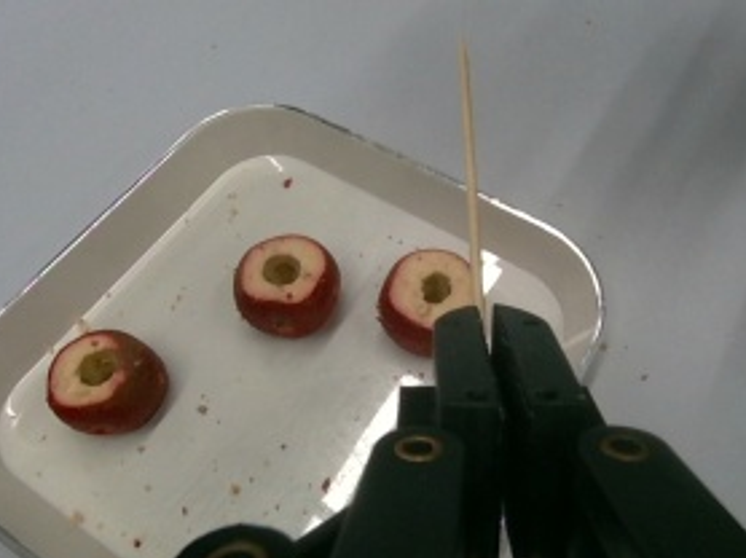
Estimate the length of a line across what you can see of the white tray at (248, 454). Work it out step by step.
True size ≈ 15.1 cm
Edge pixels: (21, 552), (422, 168)
Size in pixels = √((422 − 21)² + (552 − 168)²) = 555 px
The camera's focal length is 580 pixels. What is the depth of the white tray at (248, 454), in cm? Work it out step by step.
Depth = focal length × true size / size in pixels = 580 × 15.1 / 555 = 15.8 cm
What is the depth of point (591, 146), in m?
0.220
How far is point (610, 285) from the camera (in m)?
0.192
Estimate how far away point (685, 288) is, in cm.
19.2
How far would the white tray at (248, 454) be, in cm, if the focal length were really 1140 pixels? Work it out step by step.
Depth = focal length × true size / size in pixels = 1140 × 15.1 / 555 = 31.0 cm
